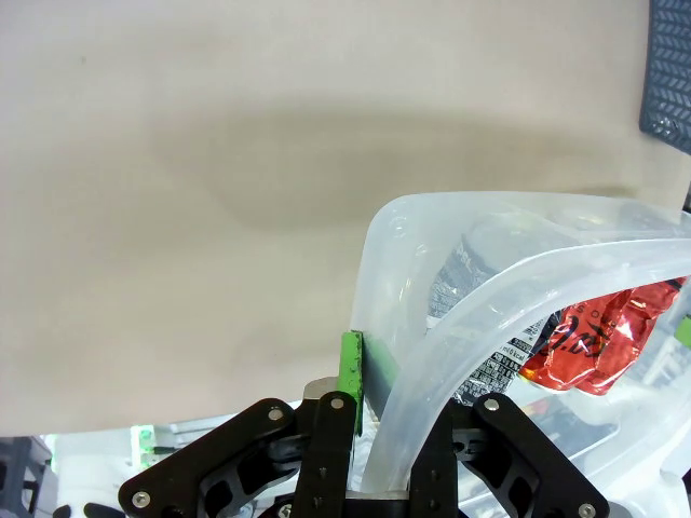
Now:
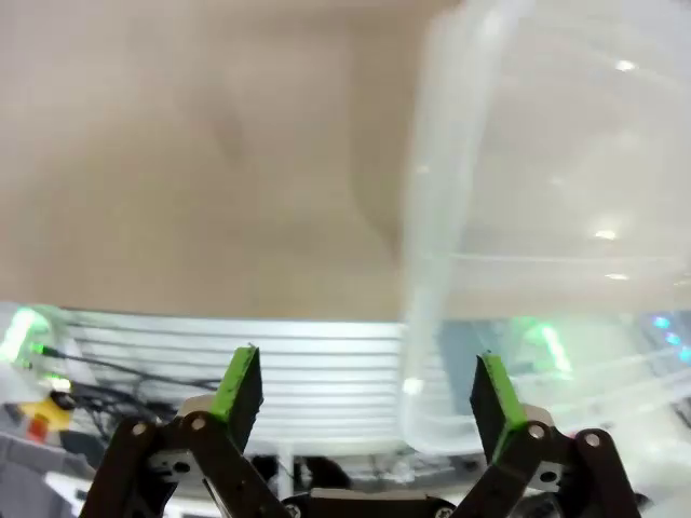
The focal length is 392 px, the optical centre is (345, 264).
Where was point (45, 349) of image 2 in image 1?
[156, 448]
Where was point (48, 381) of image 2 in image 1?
hidden
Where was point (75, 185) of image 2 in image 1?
[304, 329]
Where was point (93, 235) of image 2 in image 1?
[308, 356]
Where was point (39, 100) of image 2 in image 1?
[287, 284]
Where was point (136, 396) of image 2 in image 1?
hidden
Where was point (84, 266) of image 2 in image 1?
[295, 375]
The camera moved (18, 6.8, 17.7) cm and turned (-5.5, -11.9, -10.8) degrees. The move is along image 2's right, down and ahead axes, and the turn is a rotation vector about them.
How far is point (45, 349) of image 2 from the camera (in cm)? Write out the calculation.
In image 1: (156, 448)
Lens distortion: too large to triangulate
Estimated depth ~ 40.5 cm
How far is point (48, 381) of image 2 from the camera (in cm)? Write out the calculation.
In image 1: hidden, so can't triangulate
Estimated depth ~ 41.5 cm
